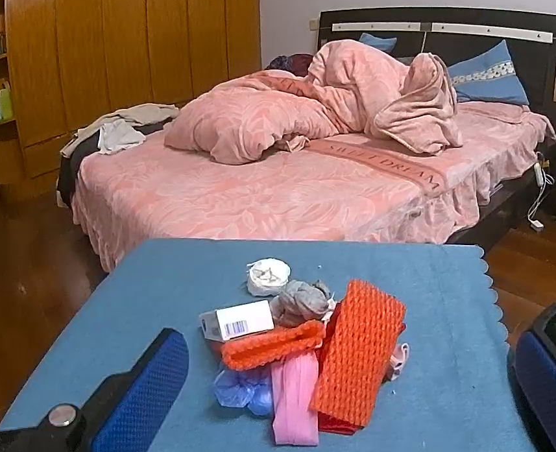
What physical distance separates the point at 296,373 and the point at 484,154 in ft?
4.031

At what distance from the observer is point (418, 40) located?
89.11 inches

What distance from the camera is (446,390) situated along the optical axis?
0.356 m

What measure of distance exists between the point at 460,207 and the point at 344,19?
2171mm

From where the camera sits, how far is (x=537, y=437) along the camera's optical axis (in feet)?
0.914

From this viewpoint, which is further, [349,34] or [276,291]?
[349,34]

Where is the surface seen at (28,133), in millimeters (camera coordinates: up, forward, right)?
(671, 2542, -1933)

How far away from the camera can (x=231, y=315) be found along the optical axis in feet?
1.258

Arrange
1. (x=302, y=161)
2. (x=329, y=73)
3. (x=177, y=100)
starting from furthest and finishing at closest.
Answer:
1. (x=177, y=100)
2. (x=329, y=73)
3. (x=302, y=161)

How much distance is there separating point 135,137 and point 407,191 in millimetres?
1177

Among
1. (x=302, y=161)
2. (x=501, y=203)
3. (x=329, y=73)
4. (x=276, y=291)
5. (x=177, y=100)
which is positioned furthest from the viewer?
(x=177, y=100)

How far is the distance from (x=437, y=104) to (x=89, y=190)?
128.4cm

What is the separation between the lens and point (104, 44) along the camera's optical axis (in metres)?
2.697

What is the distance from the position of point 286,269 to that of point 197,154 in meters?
0.942

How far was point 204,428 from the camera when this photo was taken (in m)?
0.353

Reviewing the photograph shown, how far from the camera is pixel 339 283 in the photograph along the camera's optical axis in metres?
0.550

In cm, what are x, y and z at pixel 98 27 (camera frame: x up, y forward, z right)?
(150.0, 260.6, -146.6)

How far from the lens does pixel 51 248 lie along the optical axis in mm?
1985

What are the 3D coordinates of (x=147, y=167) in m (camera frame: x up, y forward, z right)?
(0.193, 1.292, -0.446)

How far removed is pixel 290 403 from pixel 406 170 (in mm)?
911

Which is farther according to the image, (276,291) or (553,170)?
(553,170)

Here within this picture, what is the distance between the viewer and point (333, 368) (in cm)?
33.3

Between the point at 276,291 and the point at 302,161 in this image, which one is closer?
the point at 276,291
